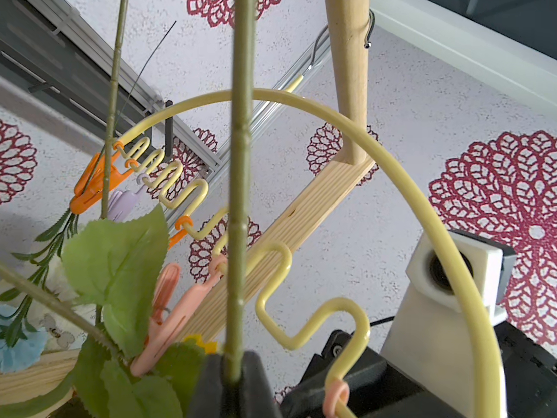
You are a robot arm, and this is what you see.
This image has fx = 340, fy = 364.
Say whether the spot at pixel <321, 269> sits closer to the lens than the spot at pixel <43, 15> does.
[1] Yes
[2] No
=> [2] No
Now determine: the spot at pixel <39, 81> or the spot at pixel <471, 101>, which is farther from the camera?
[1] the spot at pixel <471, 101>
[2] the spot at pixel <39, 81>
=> [1] the spot at pixel <471, 101>
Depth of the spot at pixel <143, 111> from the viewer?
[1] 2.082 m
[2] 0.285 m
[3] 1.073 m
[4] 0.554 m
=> [4] 0.554 m
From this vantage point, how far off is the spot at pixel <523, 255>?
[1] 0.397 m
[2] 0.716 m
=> [2] 0.716 m
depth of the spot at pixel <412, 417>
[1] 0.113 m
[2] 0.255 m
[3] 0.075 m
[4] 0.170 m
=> [4] 0.170 m
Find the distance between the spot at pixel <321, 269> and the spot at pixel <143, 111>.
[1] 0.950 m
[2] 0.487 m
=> [2] 0.487 m
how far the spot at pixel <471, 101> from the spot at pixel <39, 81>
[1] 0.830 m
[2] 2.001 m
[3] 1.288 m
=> [1] 0.830 m
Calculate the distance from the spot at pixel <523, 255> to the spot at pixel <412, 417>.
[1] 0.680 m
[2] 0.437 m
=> [1] 0.680 m
